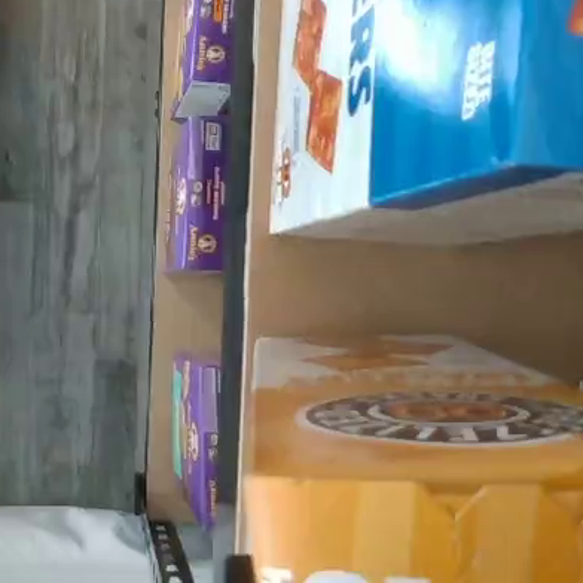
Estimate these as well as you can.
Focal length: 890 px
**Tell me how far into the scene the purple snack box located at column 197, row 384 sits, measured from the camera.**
About 0.807 metres

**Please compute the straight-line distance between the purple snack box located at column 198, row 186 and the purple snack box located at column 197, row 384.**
About 0.178 metres

